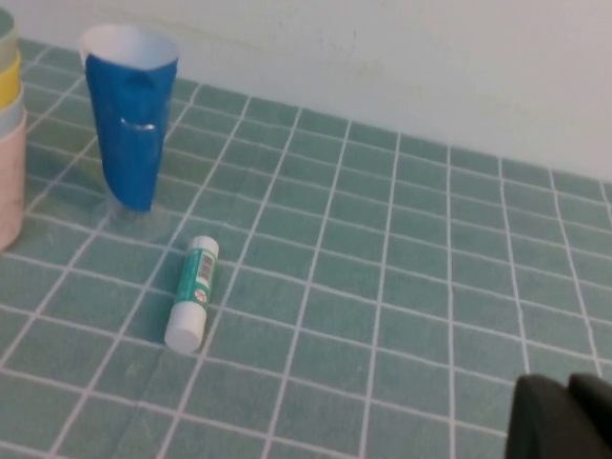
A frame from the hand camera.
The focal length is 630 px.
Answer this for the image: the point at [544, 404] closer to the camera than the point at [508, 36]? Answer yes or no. yes
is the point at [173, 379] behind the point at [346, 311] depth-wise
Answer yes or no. no
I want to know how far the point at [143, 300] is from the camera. 38.2 centimetres or so.
